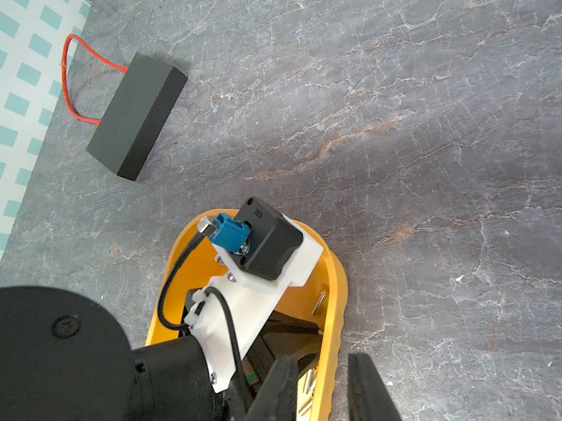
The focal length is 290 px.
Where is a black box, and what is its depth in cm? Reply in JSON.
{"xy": [153, 81], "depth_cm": 40.9}
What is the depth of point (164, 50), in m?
0.462
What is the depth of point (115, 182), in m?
0.435
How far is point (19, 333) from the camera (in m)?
0.086
